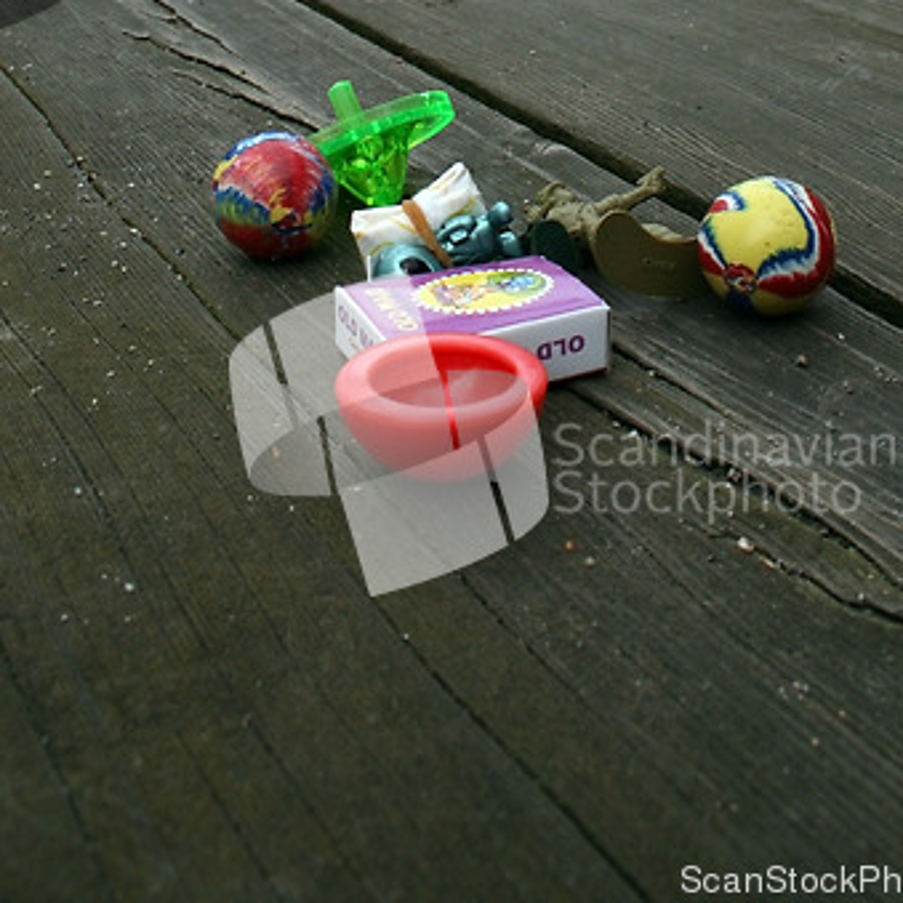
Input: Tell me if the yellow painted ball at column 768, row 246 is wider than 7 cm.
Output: No
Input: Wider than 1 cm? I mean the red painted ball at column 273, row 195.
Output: Yes
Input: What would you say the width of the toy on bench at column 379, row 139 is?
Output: 3.2 cm
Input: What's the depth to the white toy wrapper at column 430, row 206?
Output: 48.6 cm
